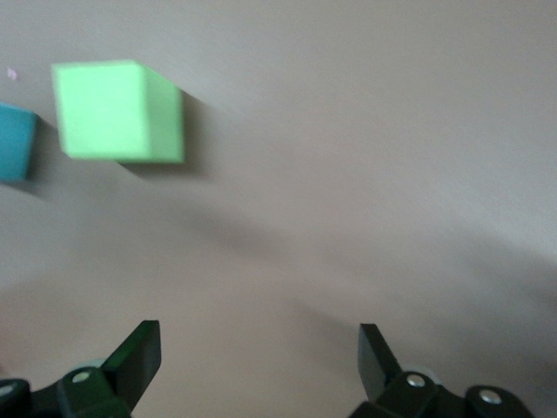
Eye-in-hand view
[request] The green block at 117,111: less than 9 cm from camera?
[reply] no
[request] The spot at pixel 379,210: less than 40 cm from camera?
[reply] yes
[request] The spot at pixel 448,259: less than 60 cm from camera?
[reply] yes
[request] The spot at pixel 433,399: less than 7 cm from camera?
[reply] no
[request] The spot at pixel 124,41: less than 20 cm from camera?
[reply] no
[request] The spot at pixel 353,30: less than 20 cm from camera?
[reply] no
